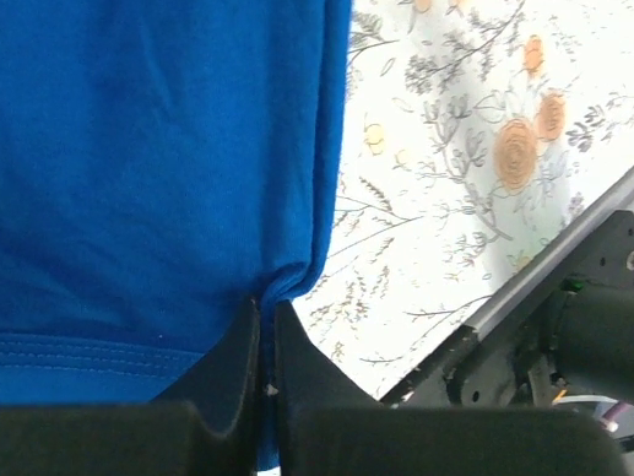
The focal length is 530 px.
In the depth comparison of the point at (584, 393) and the point at (158, 75), the closer one is the point at (158, 75).
In the depth comparison of the point at (612, 358) and the point at (39, 70), the closer one is the point at (39, 70).
In the depth comparison of the point at (292, 263) and the point at (504, 242), the closer one is the point at (292, 263).
The photo places the point at (270, 168) at a depth of 16 centimetres.
